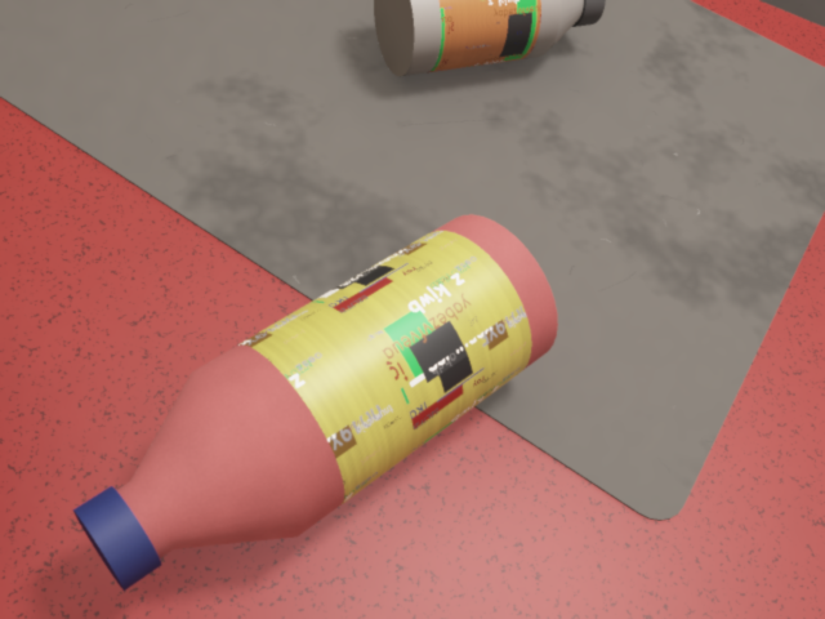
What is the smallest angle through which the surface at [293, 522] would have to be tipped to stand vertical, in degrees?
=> 9 degrees
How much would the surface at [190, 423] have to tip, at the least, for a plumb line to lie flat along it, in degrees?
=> 53 degrees
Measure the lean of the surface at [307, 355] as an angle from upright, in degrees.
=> 83 degrees
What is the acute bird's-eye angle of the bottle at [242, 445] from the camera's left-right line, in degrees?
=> 41 degrees
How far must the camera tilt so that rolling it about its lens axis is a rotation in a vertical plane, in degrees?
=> 54 degrees
